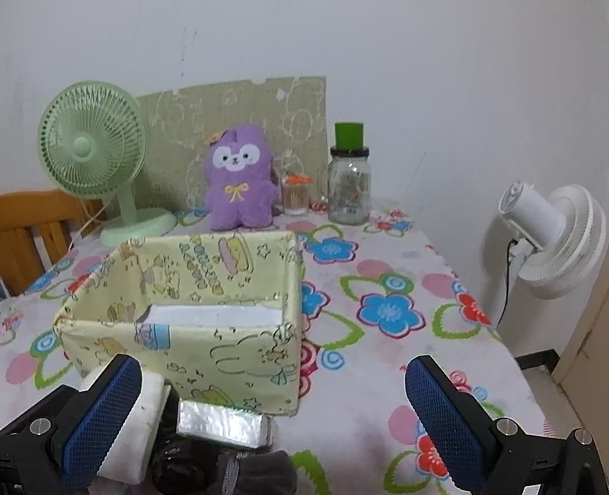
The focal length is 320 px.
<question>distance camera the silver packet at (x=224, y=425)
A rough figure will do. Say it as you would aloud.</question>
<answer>Sixteen centimetres.</answer>
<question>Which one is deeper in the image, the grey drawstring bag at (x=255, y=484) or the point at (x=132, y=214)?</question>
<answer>The point at (x=132, y=214).</answer>
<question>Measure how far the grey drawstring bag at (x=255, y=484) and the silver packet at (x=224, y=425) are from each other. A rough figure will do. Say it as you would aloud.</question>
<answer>Four centimetres.</answer>
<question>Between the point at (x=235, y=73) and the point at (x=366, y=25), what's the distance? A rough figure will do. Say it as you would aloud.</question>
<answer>Thirty centimetres.</answer>
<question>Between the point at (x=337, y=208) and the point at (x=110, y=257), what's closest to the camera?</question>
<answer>The point at (x=110, y=257).</answer>
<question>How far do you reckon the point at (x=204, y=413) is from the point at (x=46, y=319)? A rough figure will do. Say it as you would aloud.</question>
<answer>Thirty-five centimetres.</answer>
